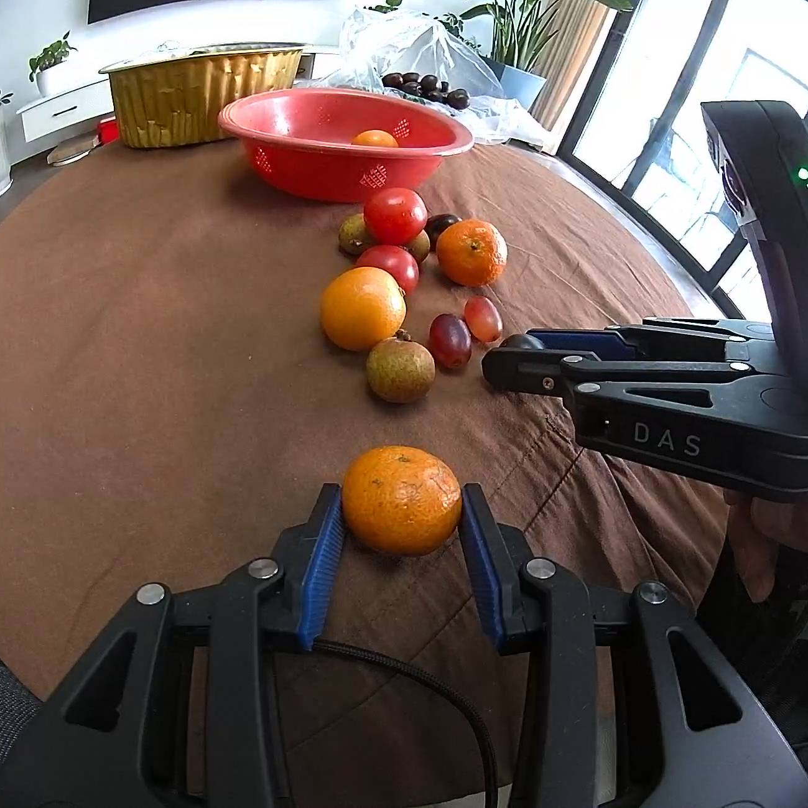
Do you know how wide the small mandarin is? Somewhere near 0.035 meters.
nearer the camera? the small mandarin or the plum The small mandarin is the nearer one.
